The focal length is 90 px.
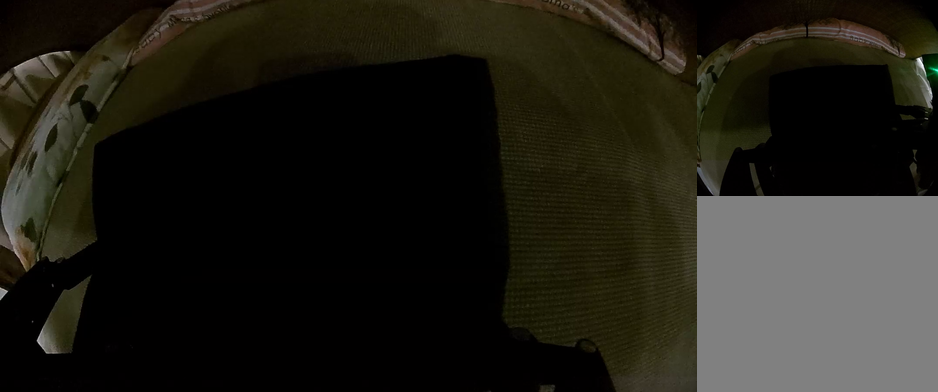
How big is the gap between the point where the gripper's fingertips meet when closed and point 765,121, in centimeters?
9.9

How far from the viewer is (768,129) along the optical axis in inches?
5.85

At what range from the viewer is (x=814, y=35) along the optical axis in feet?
1.074

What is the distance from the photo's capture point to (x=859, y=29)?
0.304 metres

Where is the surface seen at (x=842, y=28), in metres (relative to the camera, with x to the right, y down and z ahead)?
(0.112, -0.326, 0.299)

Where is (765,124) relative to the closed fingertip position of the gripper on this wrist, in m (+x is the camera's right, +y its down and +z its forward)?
(-0.095, 0.004, 0.022)

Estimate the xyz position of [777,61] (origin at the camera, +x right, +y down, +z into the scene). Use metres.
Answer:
(-0.123, -0.130, 0.251)

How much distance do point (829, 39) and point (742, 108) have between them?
41.7cm

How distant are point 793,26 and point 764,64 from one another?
8.65 inches

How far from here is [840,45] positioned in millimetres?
334

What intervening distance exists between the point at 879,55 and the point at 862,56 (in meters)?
0.151

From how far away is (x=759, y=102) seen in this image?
176mm

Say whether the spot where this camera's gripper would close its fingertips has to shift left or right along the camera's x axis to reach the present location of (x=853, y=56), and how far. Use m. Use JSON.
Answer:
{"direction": "right", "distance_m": 0.135}

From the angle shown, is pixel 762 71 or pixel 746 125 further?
pixel 762 71

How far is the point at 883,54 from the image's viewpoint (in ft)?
1.206

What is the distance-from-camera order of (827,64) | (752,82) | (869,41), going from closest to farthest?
(752,82)
(827,64)
(869,41)

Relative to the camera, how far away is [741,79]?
209 millimetres

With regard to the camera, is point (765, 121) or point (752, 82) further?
point (752, 82)

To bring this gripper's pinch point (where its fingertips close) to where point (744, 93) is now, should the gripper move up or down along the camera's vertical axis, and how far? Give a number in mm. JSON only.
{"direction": "up", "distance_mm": 60}

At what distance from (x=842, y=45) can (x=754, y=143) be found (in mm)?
445

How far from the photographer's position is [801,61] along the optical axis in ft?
0.833

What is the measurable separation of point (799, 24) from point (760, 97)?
1.151 ft

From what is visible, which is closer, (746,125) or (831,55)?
(746,125)

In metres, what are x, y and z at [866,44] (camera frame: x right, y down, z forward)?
(0.253, -0.298, 0.353)

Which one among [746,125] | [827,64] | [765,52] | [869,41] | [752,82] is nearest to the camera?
[746,125]

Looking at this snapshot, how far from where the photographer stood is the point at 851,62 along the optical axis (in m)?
0.269

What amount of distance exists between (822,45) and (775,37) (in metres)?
0.210
